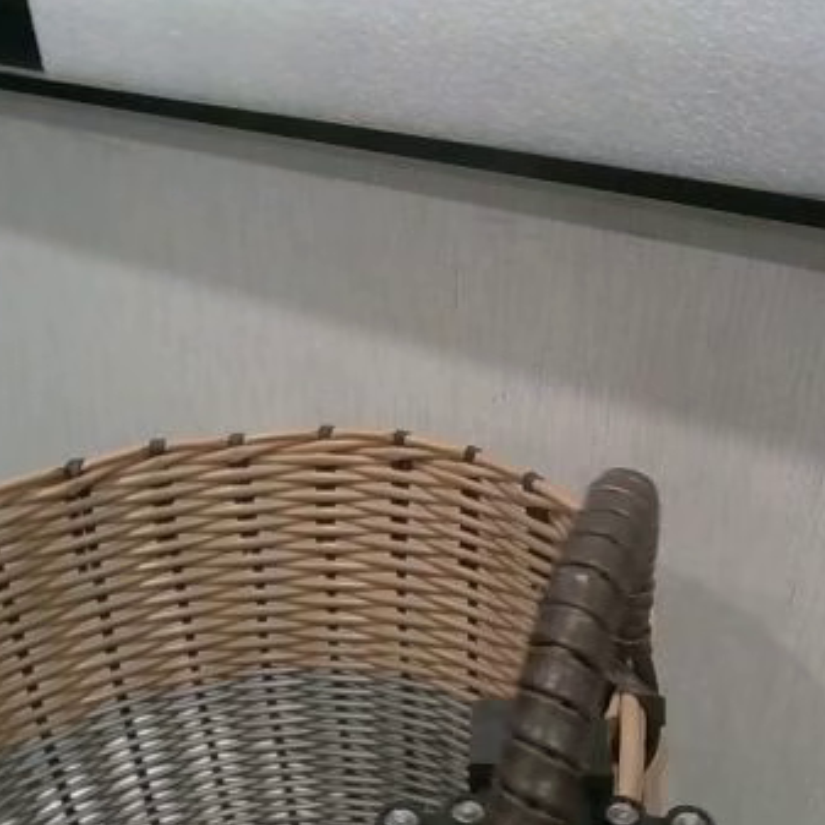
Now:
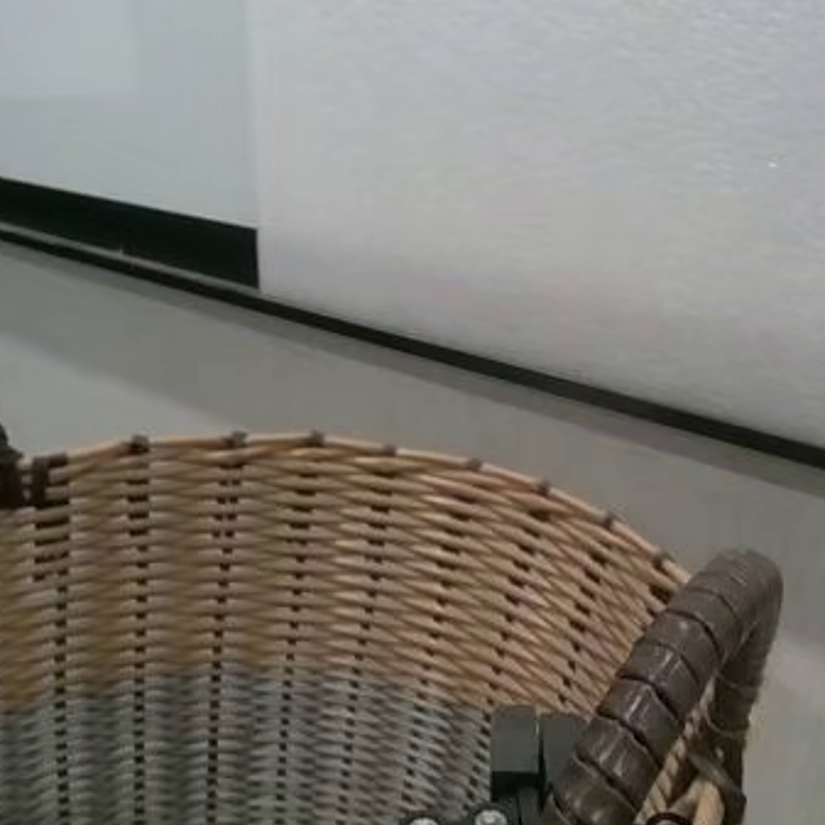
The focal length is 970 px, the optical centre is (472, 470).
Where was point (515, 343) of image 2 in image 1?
[333, 96]
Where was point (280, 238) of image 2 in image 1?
[54, 0]
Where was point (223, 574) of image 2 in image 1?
moved
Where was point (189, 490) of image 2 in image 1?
moved
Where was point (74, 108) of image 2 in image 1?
out of view
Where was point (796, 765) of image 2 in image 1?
[688, 558]
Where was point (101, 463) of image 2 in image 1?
moved
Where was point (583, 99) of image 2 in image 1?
out of view
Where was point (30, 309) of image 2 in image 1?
out of view
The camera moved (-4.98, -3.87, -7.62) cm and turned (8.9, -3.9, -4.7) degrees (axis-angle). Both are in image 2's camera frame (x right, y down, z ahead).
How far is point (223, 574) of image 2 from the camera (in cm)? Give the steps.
In image 1: it moved, so can't triangulate
Depth by eye ≈ 42.9 cm
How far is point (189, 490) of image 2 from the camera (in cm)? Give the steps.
In image 1: it moved, so can't triangulate
Depth by eye ≈ 41.1 cm
